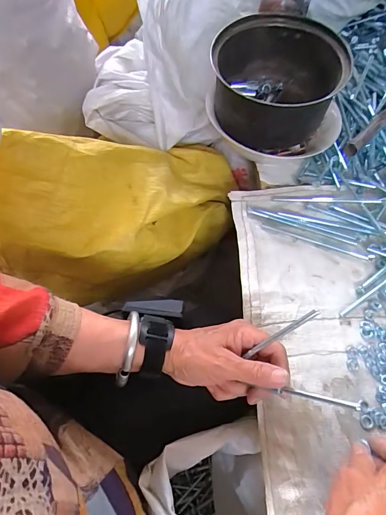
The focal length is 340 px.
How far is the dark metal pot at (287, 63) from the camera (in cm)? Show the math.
Endpoints: (210, 63), (353, 63)
Real span ≈ 20.0 cm
Span in pixels = 353 - 210 = 143 px
Distance from the camera = focal length · real span / span in pixels = 340 · 20.0 / 143 = 47.6 cm
